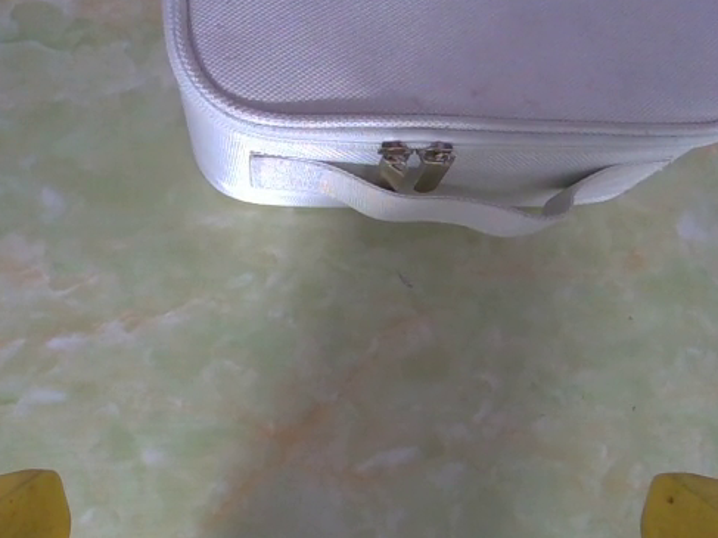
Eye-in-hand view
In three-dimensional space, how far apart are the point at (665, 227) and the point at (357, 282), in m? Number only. 0.182
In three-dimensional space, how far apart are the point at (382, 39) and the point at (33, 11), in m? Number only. 0.203
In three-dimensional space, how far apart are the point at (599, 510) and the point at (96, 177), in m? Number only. 0.298
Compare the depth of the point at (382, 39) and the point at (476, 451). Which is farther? point at (476, 451)
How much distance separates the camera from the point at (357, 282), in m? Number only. 0.293
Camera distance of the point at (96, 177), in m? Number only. 0.285
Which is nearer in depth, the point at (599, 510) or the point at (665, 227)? point at (599, 510)
